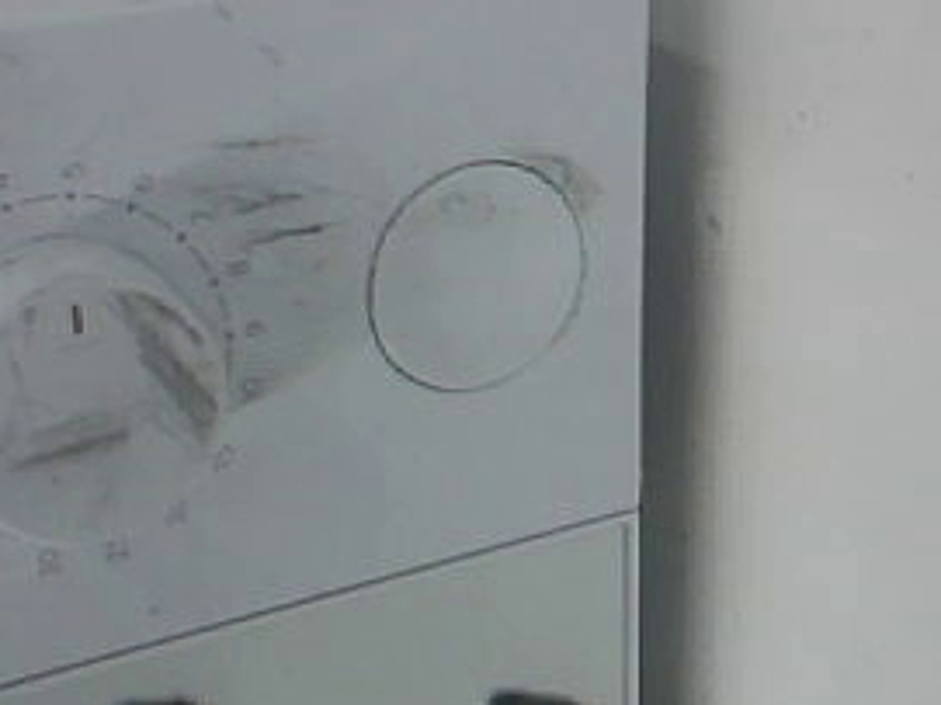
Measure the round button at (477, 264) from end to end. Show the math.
Actual size ≈ 3.5 cm
Edges: (477, 161), (477, 390)
Apparent size = 390 − 161 = 229 px
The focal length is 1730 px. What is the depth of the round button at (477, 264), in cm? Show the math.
Distance from the camera = focal length × actual size / apparent size = 1730 × 3.5 / 229 = 26.4 cm
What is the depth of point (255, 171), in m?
0.234
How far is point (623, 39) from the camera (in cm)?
25.0
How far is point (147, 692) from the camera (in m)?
0.257
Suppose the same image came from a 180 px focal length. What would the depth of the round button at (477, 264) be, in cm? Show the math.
Distance from the camera = focal length × actual size / apparent size = 180 × 3.5 / 229 = 2.8 cm
